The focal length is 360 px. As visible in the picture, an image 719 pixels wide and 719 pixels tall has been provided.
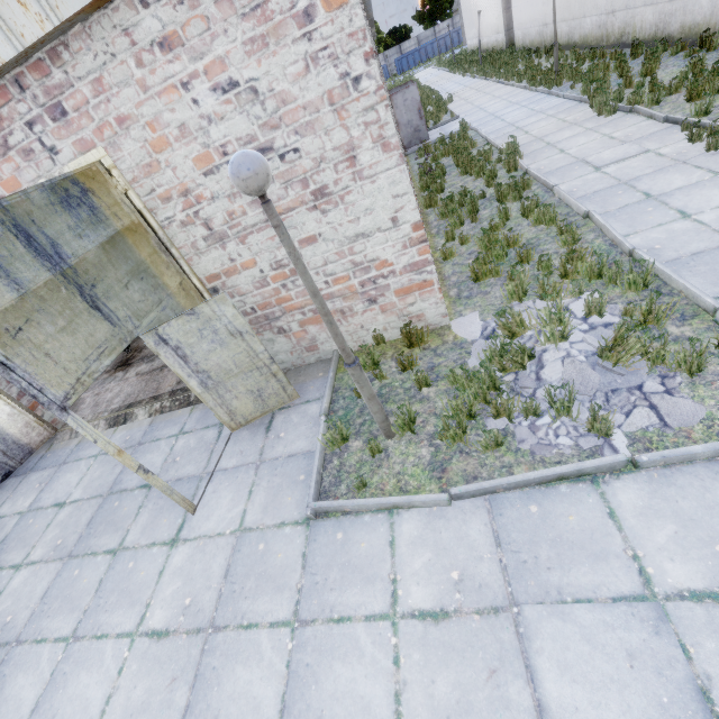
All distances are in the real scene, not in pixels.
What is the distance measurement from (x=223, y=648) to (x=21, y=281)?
4088mm

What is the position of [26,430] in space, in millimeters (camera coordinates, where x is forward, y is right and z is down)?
(7805, -7232, 1549)

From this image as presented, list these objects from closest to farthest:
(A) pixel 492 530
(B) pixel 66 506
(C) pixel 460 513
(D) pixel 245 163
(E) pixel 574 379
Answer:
(D) pixel 245 163 < (A) pixel 492 530 < (C) pixel 460 513 < (E) pixel 574 379 < (B) pixel 66 506

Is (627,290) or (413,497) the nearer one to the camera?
(413,497)

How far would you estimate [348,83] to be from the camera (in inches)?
156

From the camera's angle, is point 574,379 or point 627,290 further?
point 627,290

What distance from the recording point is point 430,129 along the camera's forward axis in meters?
17.7

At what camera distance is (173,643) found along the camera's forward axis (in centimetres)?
374

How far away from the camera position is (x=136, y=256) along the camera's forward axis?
4773mm

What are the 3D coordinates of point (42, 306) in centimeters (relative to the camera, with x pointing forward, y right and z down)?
(362, -320, -54)

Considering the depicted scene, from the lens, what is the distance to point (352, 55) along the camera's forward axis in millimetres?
3807

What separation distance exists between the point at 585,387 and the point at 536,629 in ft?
7.95

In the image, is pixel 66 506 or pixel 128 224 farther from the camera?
pixel 66 506

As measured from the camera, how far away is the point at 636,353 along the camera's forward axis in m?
3.88

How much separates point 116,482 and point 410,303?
19.2 ft

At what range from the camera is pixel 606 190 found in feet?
23.6

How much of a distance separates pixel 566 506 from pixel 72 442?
939 cm

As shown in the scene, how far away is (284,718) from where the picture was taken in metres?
2.94

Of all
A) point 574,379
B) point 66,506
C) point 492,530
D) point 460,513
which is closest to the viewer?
point 492,530

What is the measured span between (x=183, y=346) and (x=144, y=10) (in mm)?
3552

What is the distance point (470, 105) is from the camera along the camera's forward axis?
739 inches

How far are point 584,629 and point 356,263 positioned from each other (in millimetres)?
4649

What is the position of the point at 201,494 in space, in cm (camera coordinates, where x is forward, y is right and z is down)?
(497, -218, 187)
